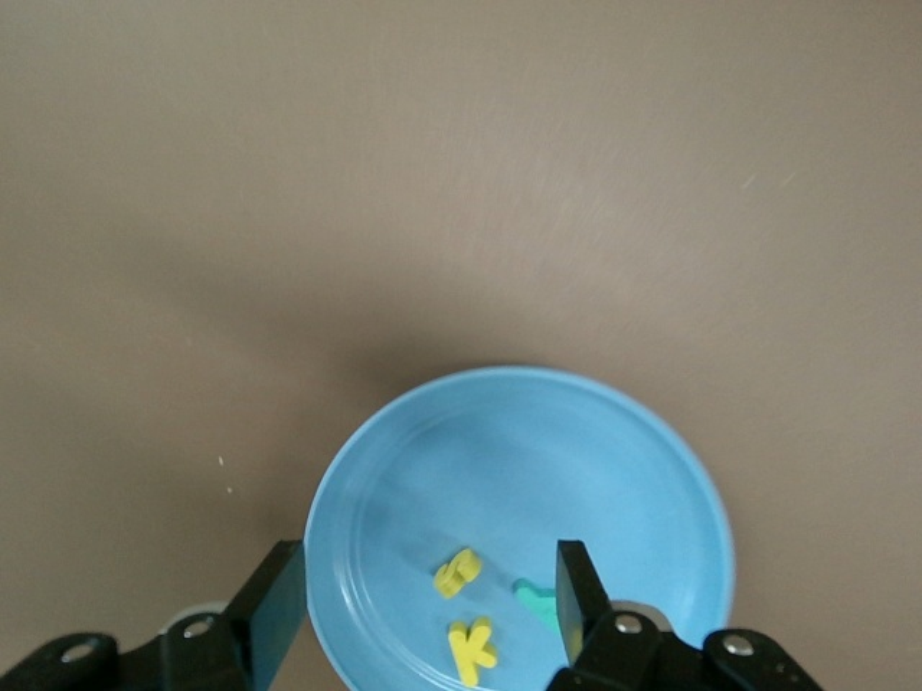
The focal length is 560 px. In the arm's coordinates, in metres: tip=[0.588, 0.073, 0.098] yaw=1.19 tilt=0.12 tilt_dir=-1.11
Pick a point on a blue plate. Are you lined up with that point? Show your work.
Blue plate: pixel (504, 461)
Where the gripper would land: (461, 444)
Gap right in the picture ≈ 0.021 m
Gap up in the picture ≈ -0.009 m
Picture right, in the arm's axes = (cos(yaw), sin(yaw)) = (cos(1.19), sin(1.19)) = (0.372, 0.928)
Picture up, in the arm's axes = (-sin(yaw), cos(yaw)) = (-0.928, 0.372)
Move = gap right × picture right + gap up × picture up = 0.021 × (0.372, 0.928) + (-0.009) × (-0.928, 0.372) = (0.016, 0.016) m
New position = tip + move = (0.588, 0.073) + (0.016, 0.016) = (0.604, 0.089) m
Distance to move = √(0.016² + 0.016²) = 0.023 m
Lined up (within 0.02 m)? 0.023 ≥ 0.02, so no
